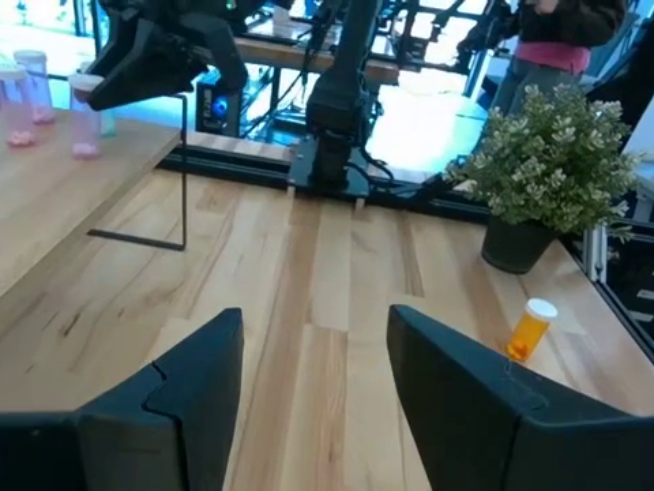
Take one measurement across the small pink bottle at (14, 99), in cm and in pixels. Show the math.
Actual span ≈ 6.4 cm
Edges: (5, 64), (26, 144)
Span in the image = √((26 - 5)² + (144 - 64)²) = 83 px
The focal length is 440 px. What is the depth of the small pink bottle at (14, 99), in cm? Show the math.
Depth = focal length · actual span / span in the image = 440 · 6.4 / 83 = 33.9 cm
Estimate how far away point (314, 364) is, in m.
0.402
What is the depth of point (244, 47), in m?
1.870
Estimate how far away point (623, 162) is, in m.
0.458
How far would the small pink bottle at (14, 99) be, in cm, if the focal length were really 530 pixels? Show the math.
Depth = focal length · actual span / span in the image = 530 · 6.4 / 83 = 40.9 cm
